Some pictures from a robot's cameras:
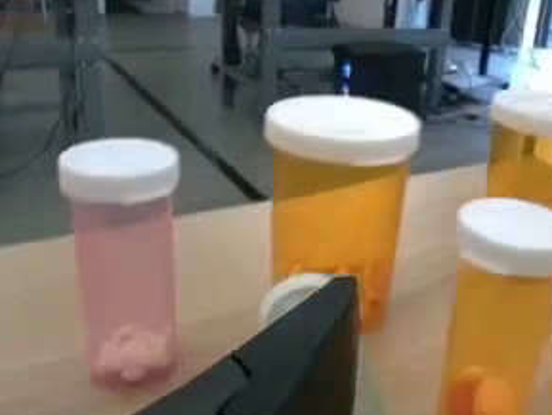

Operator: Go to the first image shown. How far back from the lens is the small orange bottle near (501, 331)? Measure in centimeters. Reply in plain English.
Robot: Roughly 13.4 centimetres.
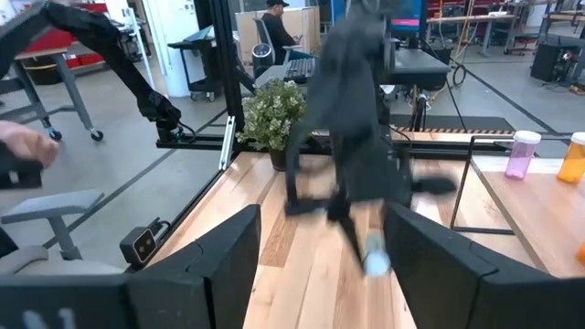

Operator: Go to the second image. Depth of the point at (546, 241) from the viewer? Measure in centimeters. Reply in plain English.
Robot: Estimated at 29.5 centimetres.
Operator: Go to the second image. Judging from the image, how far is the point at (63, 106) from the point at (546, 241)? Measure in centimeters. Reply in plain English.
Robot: Around 452.5 centimetres, point to point.
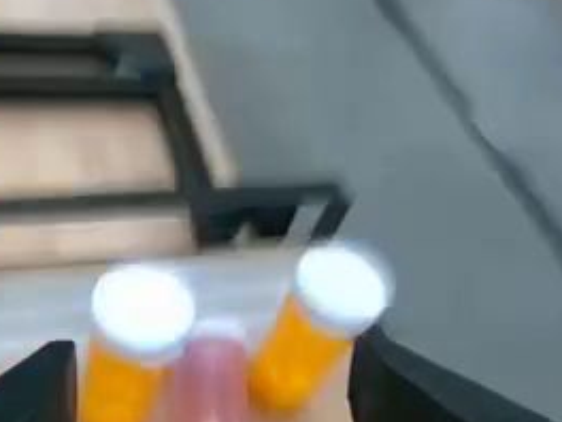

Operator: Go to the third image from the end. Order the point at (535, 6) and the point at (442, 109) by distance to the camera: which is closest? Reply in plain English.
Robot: Pretty sure it's the point at (442, 109).
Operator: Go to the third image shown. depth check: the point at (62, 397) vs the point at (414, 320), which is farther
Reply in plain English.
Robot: The point at (414, 320) is further.
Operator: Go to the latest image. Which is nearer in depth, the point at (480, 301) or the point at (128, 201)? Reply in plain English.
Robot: Going with the point at (128, 201).
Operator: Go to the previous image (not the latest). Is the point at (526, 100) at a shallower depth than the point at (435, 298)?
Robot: nope
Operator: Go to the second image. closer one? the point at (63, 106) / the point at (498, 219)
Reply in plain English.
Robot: The point at (498, 219), by the look of it.
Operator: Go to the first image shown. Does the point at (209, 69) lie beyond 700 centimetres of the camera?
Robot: nope
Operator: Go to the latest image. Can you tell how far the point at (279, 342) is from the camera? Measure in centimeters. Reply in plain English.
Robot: Close to 21.3 centimetres.
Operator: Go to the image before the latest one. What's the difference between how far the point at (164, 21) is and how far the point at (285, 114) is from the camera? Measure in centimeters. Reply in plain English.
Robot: Around 345.1 centimetres, I think.
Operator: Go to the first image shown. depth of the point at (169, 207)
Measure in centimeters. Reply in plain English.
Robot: Around 16.0 centimetres.
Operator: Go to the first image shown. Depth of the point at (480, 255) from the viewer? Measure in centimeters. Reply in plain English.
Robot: Its depth is about 12.8 centimetres.
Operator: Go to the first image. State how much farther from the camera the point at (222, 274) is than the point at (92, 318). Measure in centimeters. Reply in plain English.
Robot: That's about 5.5 centimetres.
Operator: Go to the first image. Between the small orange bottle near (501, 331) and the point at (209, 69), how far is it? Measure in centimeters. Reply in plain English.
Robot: Around 458.9 centimetres.
